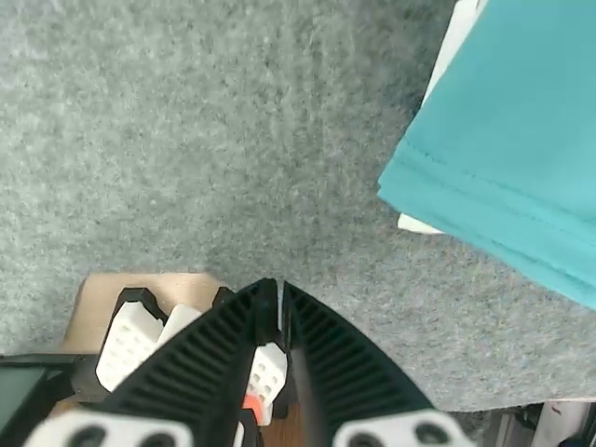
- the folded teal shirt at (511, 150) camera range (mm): 138
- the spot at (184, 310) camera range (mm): 225
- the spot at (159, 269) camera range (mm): 224
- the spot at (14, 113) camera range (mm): 186
